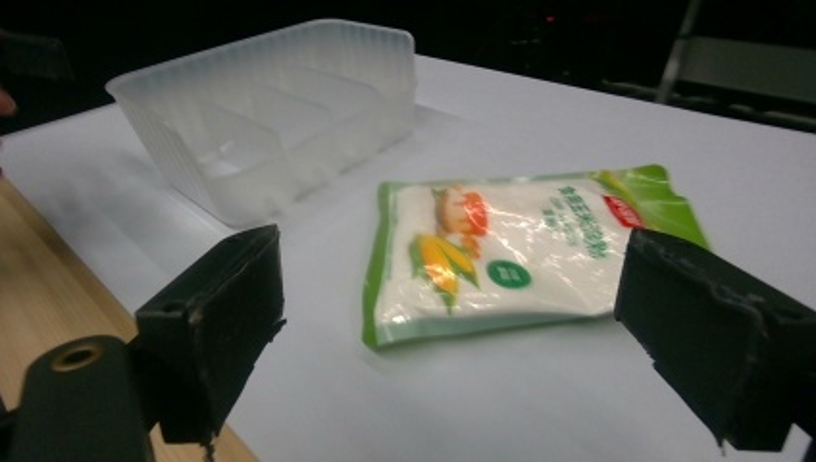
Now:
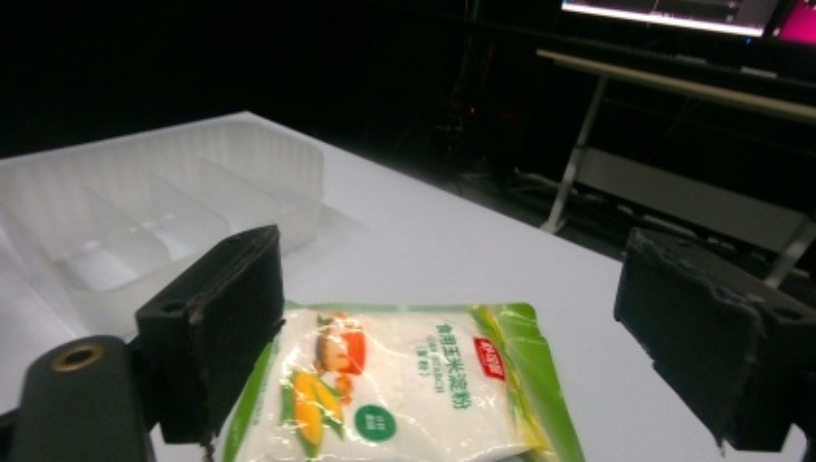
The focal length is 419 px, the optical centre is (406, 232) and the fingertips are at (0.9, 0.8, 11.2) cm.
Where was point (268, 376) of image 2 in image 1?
[392, 240]
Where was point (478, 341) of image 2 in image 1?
[607, 198]
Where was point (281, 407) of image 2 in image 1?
[411, 264]
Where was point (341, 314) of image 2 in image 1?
[455, 186]
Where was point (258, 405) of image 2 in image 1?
[388, 264]
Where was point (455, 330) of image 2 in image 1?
[579, 190]
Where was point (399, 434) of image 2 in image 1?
[535, 282]
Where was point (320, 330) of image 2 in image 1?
[436, 200]
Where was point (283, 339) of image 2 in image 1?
[401, 211]
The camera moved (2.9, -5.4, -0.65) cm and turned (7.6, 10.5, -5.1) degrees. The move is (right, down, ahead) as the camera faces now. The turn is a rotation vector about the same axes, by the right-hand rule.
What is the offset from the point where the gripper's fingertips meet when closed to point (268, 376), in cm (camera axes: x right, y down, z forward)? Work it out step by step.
Match in image 1: (392, 240)
Lens distortion: small
Corrected for the turn = (392, 240) rotated by (-7.6, -10.5, 5.1) degrees = (310, 292)
Shift in y = 292 - 376 = -84 px
Pixels from centre = 292 - 232 = 60 px
Depth = (focal length × move down - pixels from centre × move ahead) / shift = (419 × (-5.4) - 60 × (-0.65)) / (-84) = (-2262.6 - (-39)) / (-84) = -2223.6 / (-84) = 26.5 cm
Right of the camera = (x - centre x) × depth / focal length = (268 - 406) × 26.5 / 419 = -8.7 cm
Down from the camera = (y - centre y) × depth / focal length = (376 - 232) × 26.5 / 419 = 9.1 cm
Offset = (right, down, depth) - fingertips = (-8.7, 9.1, 26.5) - (0.9, 0.8, 11.2) = (-9.6, 8.3, 15.3) cm
Between the fingers? no
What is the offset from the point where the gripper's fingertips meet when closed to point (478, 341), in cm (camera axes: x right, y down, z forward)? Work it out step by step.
Match in image 1: (607, 198)
Lens distortion: small
Corrected for the turn = (607, 198) rotated by (-7.6, -10.5, 5.1) degrees = (519, 268)
Shift in y = 268 - 341 = -73 px
Pixels from centre = 268 - 232 = 36 px
Depth = (focal length × move down - pixels from centre × move ahead) / shift = (419 × (-5.4) - 36 × (-0.65)) / (-73) = (-2262.6 - (-23.4)) / (-73) = -2239.2 / (-73) = 30.7 cm
Right of the camera = (x - centre x) × depth / focal length = (478 - 406) × 30.7 / 419 = 5.3 cm
Down from the camera = (y - centre y) × depth / focal length = (341 - 232) × 30.7 / 419 = 8.0 cm
Offset = (right, down, depth) - fingertips = (5.3, 8.0, 30.7) - (0.9, 0.8, 11.2) = (4.4, 7.2, 19.5) cm
Between the fingers? no
